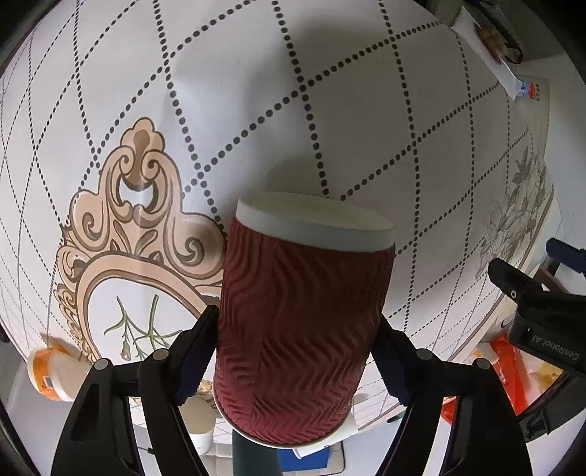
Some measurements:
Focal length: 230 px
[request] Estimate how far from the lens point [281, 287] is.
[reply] About 0.068 m.
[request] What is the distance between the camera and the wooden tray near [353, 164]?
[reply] Wooden tray not visible.
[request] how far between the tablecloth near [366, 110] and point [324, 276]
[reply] About 0.071 m.
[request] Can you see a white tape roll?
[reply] No.
